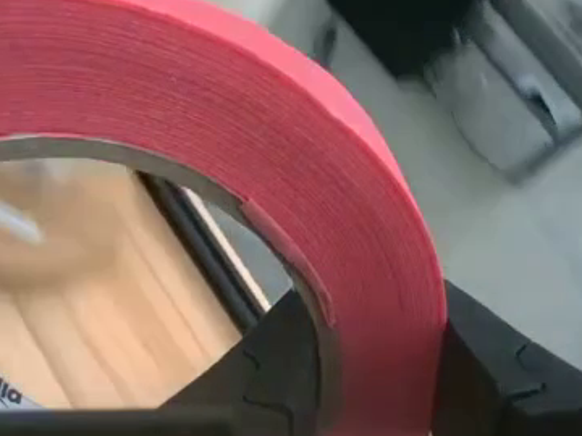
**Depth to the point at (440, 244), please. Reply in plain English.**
Seen from the camera, the point at (440, 244) lies at a depth of 1.98 meters.

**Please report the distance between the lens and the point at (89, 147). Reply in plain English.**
The point at (89, 147) has a depth from the camera of 0.07 meters.

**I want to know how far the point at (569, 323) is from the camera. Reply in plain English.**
From the lens, the point at (569, 323) is about 2.14 meters away.

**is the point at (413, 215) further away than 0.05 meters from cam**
yep

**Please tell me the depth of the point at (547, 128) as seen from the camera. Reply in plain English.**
From the viewpoint of this photo, the point at (547, 128) is 2.37 meters away.

